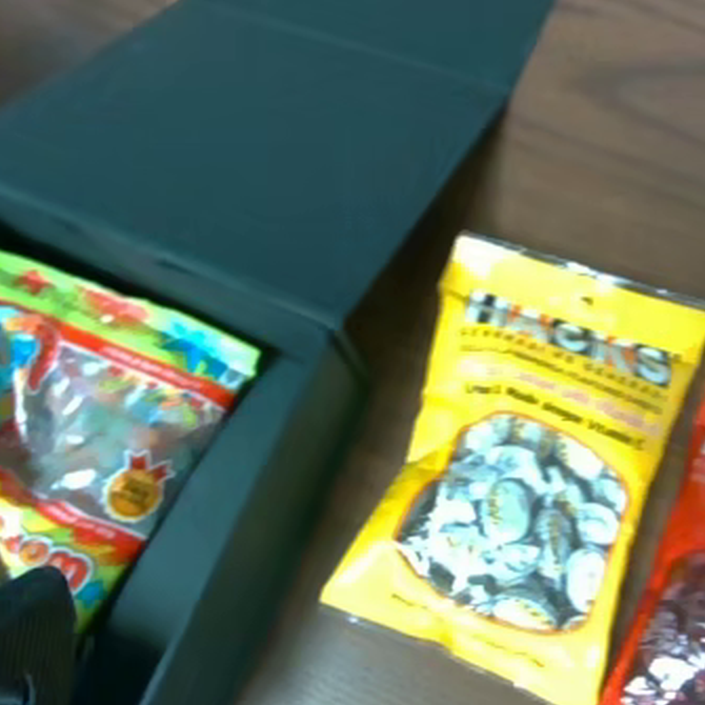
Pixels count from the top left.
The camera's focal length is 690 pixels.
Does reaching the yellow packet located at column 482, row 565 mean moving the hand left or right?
Right.

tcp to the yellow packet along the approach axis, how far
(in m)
~0.135 m.

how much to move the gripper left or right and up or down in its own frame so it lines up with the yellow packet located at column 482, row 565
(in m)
0.032 m right / 0.106 m down.

